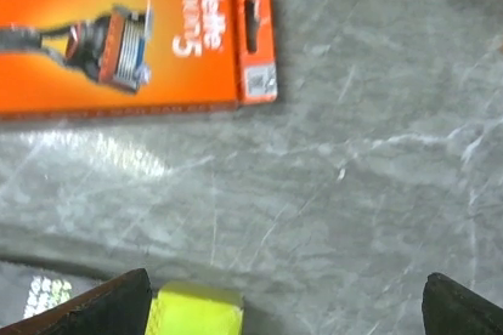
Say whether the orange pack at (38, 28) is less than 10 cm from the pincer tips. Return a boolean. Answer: False
